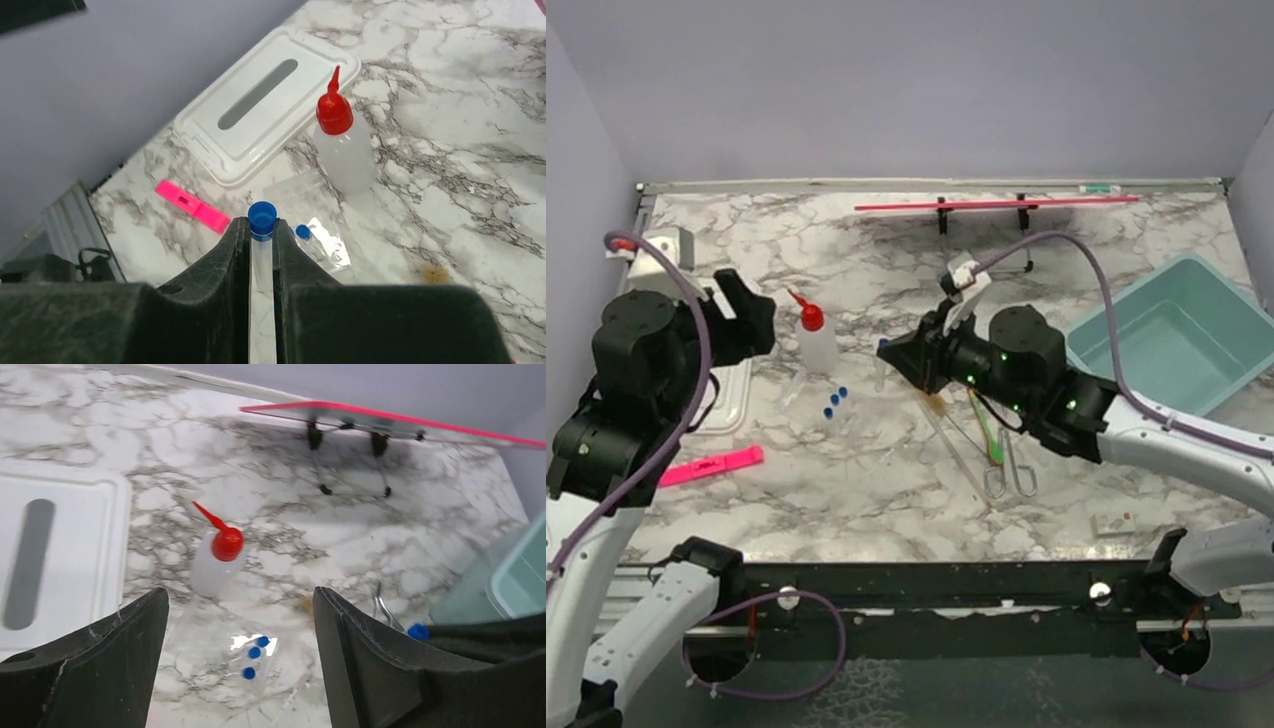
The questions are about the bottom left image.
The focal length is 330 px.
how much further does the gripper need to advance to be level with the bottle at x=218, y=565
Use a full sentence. Along the tool axis, the bottle at x=218, y=565 sits beyond the tool tip by 15.0 cm.
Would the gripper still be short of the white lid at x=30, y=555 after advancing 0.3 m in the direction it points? nope
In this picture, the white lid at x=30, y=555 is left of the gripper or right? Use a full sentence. The white lid at x=30, y=555 lies to the gripper's left.
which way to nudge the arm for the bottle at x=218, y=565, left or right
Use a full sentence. The bottle at x=218, y=565 lies to the gripper's left.
